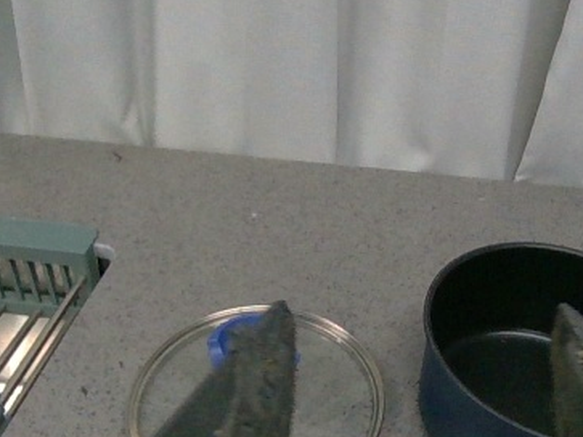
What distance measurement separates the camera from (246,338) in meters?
0.090

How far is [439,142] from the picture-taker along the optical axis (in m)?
0.672

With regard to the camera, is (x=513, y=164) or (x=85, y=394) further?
(x=513, y=164)

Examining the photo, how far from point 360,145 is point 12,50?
0.395 m

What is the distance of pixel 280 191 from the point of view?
66.7cm

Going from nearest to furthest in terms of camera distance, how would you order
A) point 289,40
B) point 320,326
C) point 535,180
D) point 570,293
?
1. point 570,293
2. point 320,326
3. point 289,40
4. point 535,180

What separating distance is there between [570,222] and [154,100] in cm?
45.8

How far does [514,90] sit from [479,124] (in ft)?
0.162

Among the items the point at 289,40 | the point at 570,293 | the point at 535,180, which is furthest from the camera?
the point at 535,180

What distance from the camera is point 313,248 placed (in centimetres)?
58.8

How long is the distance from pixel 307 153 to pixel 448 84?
0.172 m

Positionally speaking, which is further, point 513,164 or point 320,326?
point 513,164

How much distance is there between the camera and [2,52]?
73.1 centimetres

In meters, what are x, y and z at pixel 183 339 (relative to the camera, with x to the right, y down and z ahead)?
(-0.079, 0.090, 0.487)

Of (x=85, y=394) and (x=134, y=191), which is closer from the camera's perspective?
(x=85, y=394)

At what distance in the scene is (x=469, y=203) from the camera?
25.66 inches

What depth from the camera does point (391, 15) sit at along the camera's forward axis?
61.2cm

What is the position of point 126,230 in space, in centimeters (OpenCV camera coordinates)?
(-15.3, 1.1, 61.5)

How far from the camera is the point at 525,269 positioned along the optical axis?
445 mm

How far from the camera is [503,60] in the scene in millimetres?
602

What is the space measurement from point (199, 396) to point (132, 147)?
69.3cm

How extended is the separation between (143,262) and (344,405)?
23.2 centimetres

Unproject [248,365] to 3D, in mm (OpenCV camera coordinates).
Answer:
(-5, 19, 83)
